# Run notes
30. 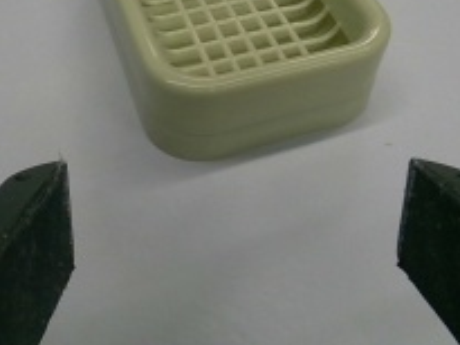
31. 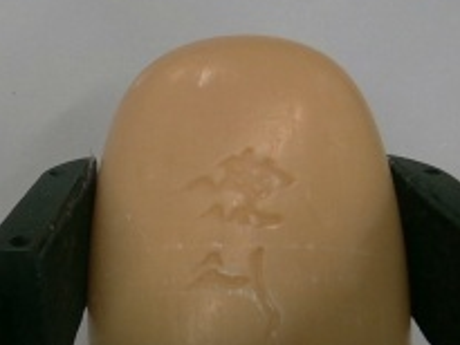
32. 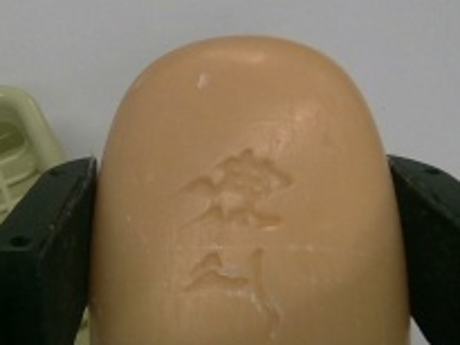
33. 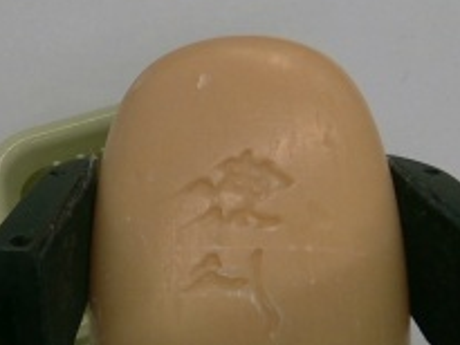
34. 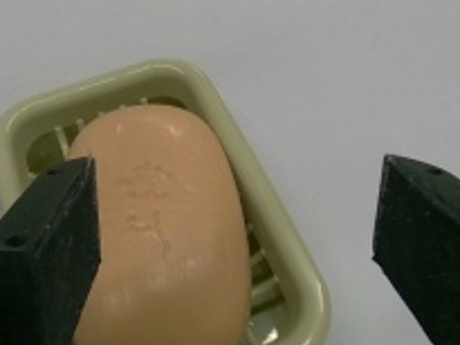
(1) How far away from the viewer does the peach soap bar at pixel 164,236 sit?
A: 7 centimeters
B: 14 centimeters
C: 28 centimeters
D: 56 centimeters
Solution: B
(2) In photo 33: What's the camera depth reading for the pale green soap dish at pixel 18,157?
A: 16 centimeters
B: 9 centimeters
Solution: A
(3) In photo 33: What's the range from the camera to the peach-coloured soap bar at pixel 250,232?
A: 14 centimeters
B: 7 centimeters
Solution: B
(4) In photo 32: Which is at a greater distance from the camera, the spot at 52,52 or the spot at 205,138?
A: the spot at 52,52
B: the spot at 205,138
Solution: A
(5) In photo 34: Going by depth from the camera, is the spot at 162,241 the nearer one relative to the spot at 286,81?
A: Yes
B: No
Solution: A
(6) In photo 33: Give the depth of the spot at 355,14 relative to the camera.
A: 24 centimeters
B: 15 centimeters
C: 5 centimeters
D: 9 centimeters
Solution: A
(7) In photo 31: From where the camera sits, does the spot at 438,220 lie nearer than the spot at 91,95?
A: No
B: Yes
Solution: B
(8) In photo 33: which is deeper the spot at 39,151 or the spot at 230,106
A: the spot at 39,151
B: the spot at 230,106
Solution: A
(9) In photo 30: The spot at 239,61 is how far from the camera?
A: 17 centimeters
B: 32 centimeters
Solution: A
